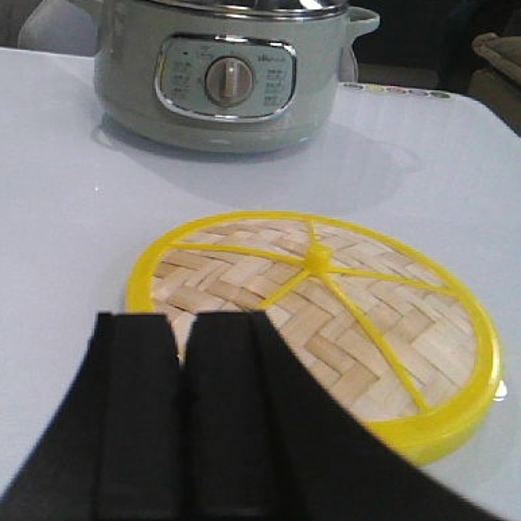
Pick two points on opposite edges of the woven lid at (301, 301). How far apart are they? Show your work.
Actual size ≈ 21.3 cm
Edges: (164, 236), (493, 393)
Size in the image = √((493 - 164)² + (393 - 236)²) = 365 px
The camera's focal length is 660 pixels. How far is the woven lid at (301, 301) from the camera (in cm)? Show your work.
Distance from the camera = focal length · actual size / size in the image = 660 · 21.3 / 365 = 38.5 cm
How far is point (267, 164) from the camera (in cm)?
62.3
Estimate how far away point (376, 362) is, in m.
0.345
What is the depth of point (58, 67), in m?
0.828
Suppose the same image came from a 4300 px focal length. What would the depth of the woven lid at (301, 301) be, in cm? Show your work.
Distance from the camera = focal length · actual size / size in the image = 4300 · 21.3 / 365 = 250.9 cm
